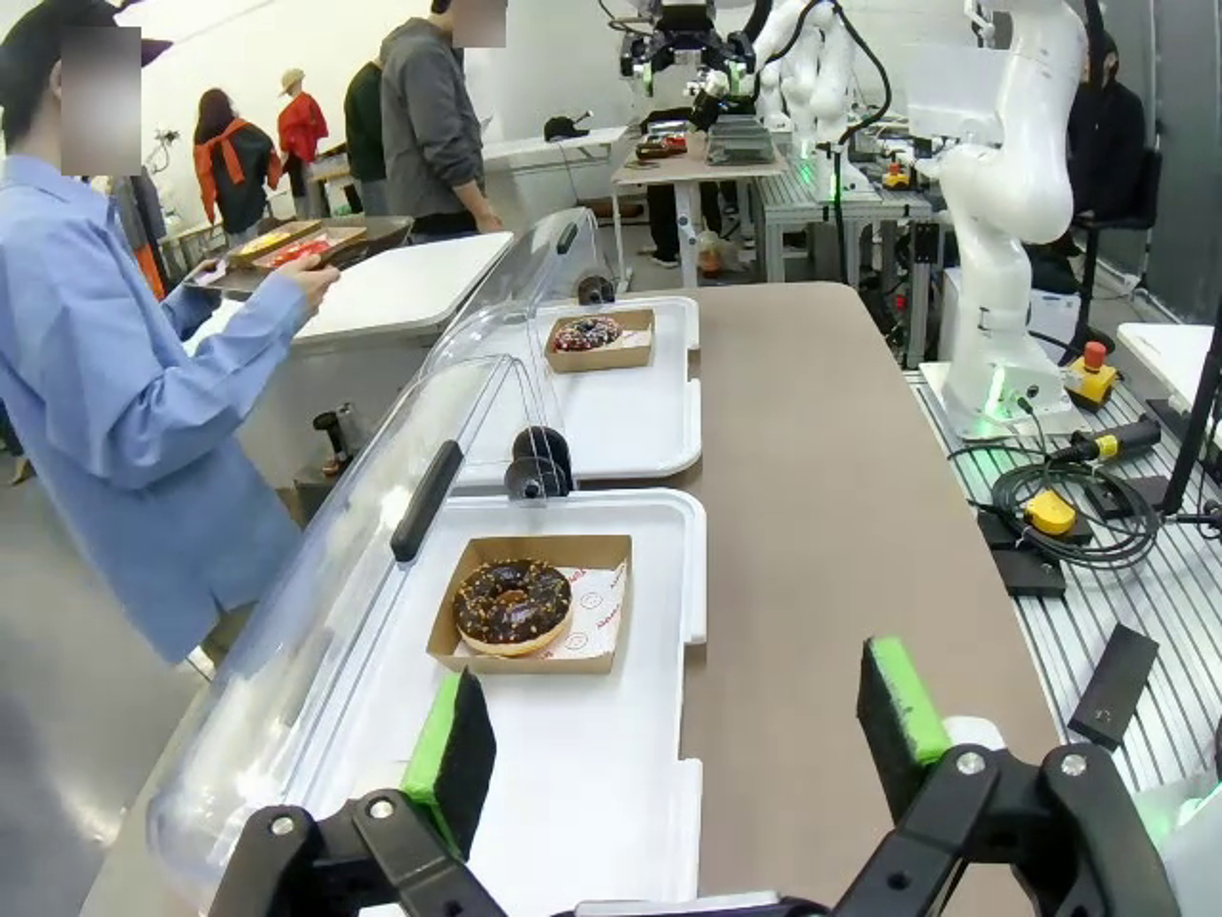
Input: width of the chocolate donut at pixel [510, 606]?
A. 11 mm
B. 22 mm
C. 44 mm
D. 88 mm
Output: D
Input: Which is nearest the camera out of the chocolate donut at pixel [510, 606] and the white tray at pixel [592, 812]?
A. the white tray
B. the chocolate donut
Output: A
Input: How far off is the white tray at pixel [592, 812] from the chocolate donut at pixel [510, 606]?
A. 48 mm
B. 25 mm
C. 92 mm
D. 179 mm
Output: D
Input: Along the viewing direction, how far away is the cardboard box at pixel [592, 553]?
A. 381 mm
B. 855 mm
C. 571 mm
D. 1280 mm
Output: C
